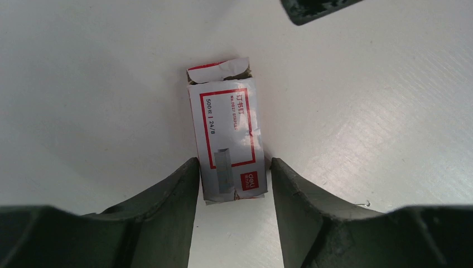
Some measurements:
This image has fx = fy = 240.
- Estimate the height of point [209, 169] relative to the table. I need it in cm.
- roughly 1.9 cm
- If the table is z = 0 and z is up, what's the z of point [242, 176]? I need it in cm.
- roughly 1.7 cm
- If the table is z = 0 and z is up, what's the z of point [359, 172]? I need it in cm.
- roughly 0.0 cm
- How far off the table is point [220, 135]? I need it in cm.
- roughly 1.9 cm
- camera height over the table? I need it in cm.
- roughly 14.8 cm
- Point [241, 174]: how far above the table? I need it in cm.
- roughly 1.7 cm
